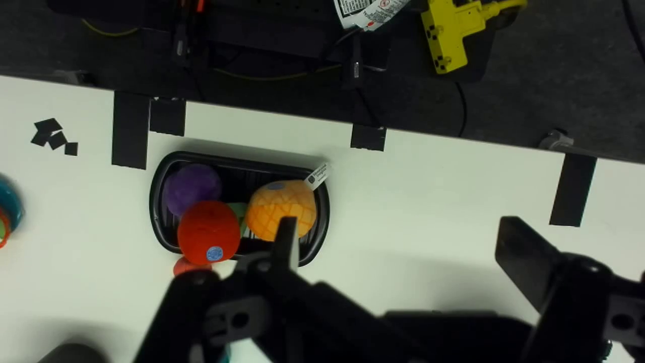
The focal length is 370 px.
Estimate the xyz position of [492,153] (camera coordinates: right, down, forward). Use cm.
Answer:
(25.0, -4.3, 55.2)

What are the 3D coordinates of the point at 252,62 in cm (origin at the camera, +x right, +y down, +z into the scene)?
(-24.6, -40.8, 125.8)

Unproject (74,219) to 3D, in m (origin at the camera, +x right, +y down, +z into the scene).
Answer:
(-0.378, 0.056, 0.560)

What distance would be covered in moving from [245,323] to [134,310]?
584 mm

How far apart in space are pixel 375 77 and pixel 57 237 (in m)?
1.037

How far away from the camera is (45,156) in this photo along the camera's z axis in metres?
0.536

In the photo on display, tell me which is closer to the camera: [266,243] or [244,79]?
[266,243]

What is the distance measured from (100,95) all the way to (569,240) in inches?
29.02

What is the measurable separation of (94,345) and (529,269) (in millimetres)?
704

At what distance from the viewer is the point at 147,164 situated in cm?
54.2

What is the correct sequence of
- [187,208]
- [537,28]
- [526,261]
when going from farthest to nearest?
[537,28]
[187,208]
[526,261]

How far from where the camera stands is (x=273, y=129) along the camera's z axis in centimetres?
53.5

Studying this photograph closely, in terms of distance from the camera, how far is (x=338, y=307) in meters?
0.090

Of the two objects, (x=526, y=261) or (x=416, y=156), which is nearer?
(x=526, y=261)

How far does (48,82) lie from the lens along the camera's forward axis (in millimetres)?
513

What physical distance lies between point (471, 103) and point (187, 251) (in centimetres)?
117.4

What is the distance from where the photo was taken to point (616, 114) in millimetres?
1343

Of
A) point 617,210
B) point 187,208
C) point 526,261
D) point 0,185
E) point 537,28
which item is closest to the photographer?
point 526,261

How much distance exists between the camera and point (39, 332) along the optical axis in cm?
60.7

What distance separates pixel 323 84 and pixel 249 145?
81.5cm

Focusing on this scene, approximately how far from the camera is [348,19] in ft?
1.519

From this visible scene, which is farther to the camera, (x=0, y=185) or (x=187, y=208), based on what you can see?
(x=0, y=185)

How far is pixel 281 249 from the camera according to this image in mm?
128
